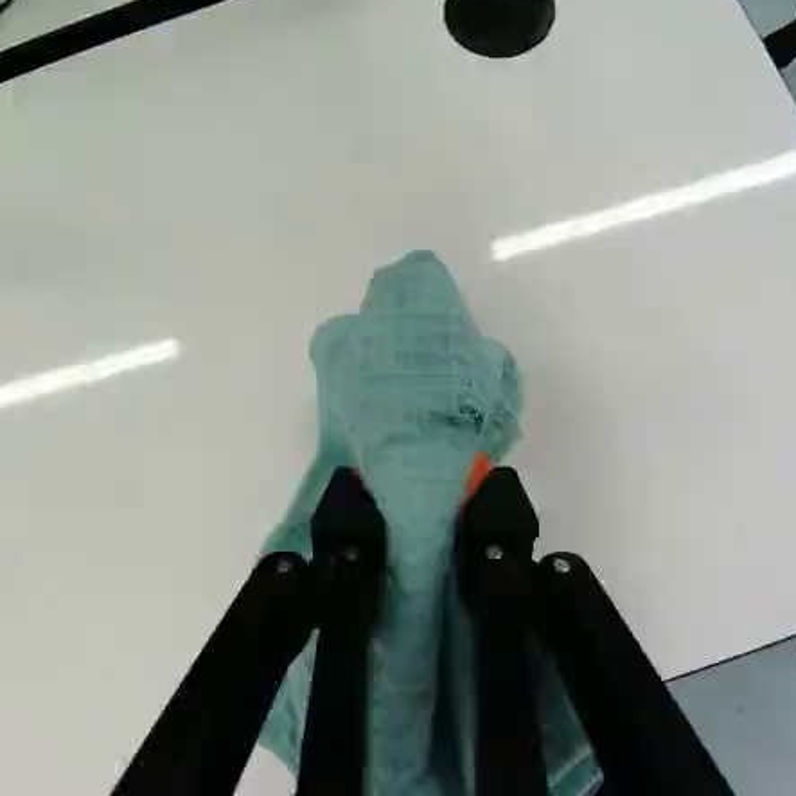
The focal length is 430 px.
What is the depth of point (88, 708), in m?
0.279
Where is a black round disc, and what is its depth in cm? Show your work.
Pixel: (500, 6)
Opposite edges: (444, 11), (554, 11)
Size in pixels = 554 - 444 = 110 px
Physical size: about 9.0 cm
Depth = focal length * physical size / size in pixels = 430 * 9.0 / 110 = 35.2 cm
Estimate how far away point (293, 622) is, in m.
0.117
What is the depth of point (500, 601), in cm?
11.1
